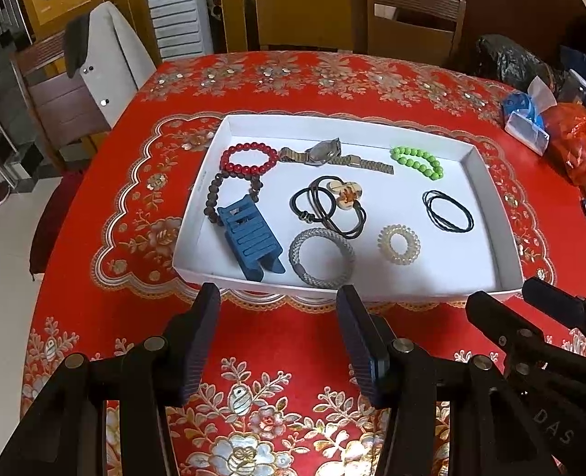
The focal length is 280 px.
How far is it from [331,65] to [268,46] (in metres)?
0.514

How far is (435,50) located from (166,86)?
0.883 meters

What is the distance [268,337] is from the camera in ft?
0.724

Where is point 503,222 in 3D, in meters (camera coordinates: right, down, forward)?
(0.239, -0.014, 0.254)

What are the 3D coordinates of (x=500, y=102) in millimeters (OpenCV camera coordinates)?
(484, -300, 460)

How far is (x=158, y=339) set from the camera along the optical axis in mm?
76

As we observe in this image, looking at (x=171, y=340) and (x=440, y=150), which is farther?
(x=440, y=150)

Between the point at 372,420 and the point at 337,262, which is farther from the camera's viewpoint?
the point at 337,262

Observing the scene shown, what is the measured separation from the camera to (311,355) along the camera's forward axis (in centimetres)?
21.4

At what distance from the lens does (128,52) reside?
0.554m

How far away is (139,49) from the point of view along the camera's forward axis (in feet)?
1.947

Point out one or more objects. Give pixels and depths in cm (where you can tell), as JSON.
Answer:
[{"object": "metal watch", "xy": [326, 153], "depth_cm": 30.4}, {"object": "white jacket", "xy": [107, 58], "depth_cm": 53.5}, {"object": "brown bead bracelet", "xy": [214, 195]}, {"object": "white tray", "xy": [488, 186], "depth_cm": 28.3}, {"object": "red bead bracelet", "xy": [248, 159]}, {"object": "grey braided bracelet", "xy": [321, 257]}]

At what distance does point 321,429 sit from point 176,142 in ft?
1.194

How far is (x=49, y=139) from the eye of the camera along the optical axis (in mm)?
634

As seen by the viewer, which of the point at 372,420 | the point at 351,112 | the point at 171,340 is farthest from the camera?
the point at 351,112

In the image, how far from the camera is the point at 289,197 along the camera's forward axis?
0.289m

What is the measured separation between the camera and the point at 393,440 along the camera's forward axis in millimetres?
47

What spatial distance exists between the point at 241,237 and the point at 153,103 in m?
0.349
